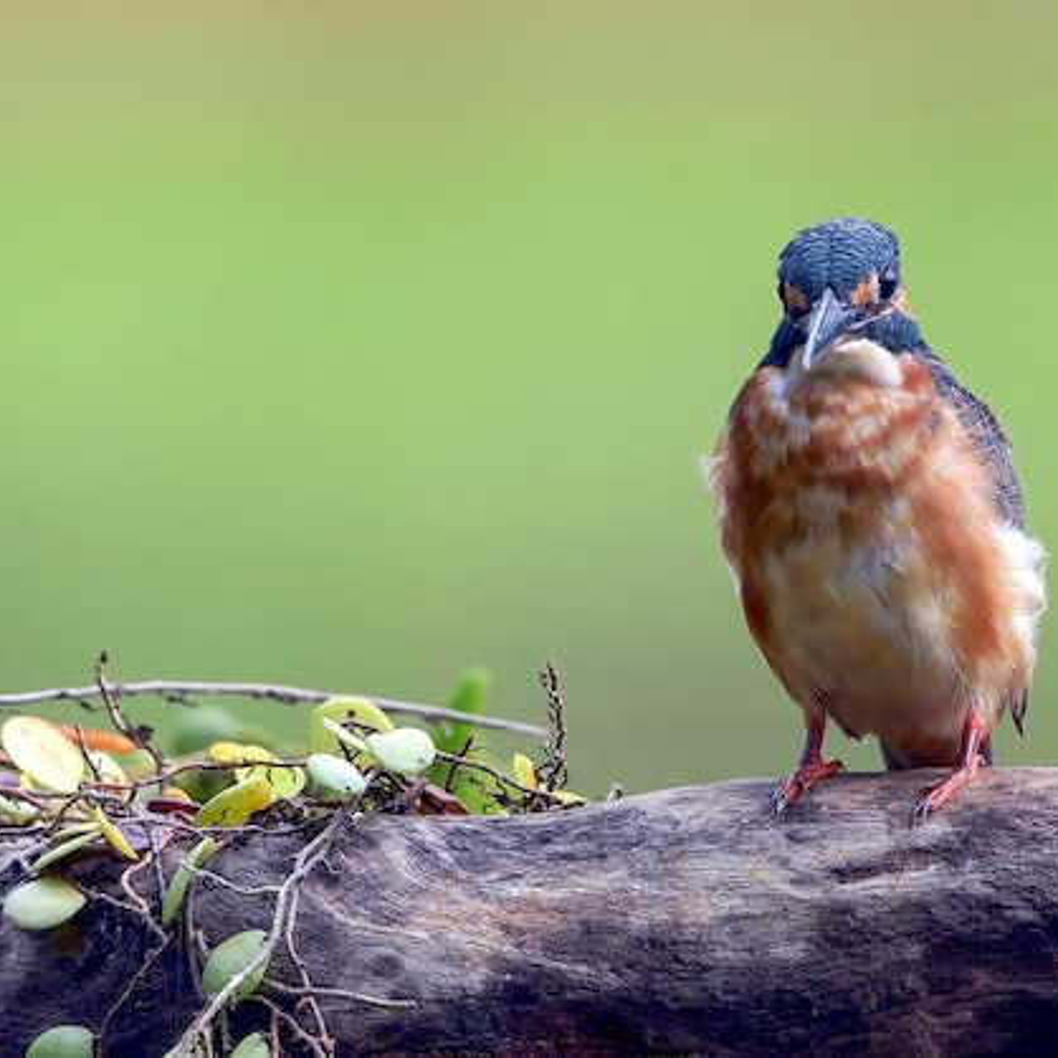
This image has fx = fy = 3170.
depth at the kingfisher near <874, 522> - 63.9 cm.
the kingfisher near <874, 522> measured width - 6.1 cm.
